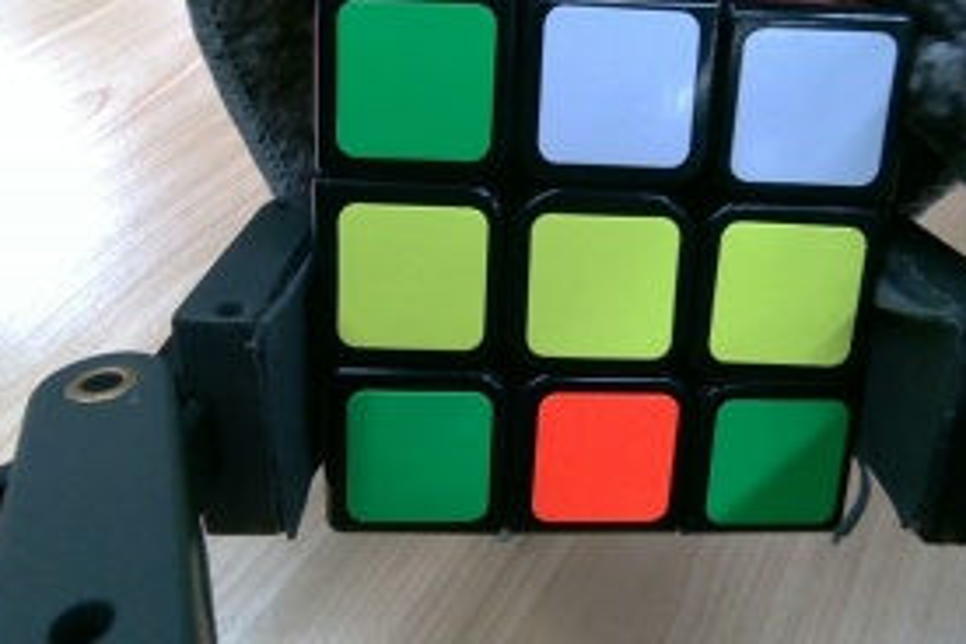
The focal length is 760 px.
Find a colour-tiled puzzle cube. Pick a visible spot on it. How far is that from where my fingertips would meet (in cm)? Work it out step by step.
Where the fingertips would meet: at (560, 237), depth ≈ 11.2 cm
Colour-tiled puzzle cube: at (610, 145), depth ≈ 8.0 cm
Forward = object depth − fingertip depth = 8.0 − 11.2 = -3.2 cm
Right of the fingertips ≈ 0.3 cm
Down from the fingertips ≈ -1.0 cm
Straight-line distance = √(forward² + right² + down²) = √((-3.2)² + 0.3² + (-1.0)²) = 3.4 cm
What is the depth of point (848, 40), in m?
0.078
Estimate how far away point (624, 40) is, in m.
0.077
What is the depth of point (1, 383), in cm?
17.7
